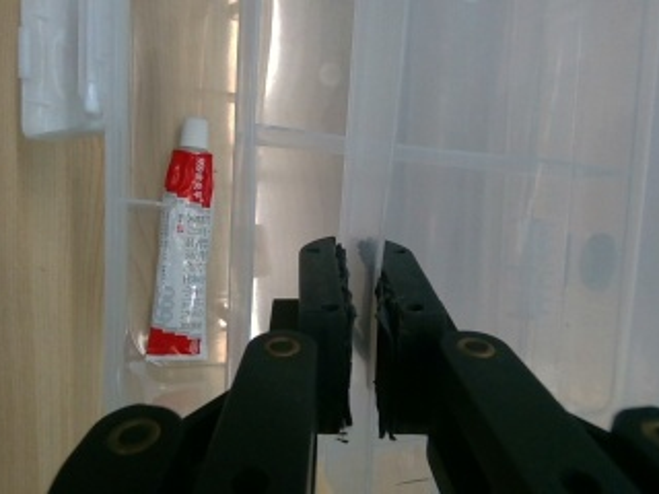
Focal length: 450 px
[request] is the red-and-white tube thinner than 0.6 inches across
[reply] No
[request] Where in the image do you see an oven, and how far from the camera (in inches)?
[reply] I can't find the oven in this picture.
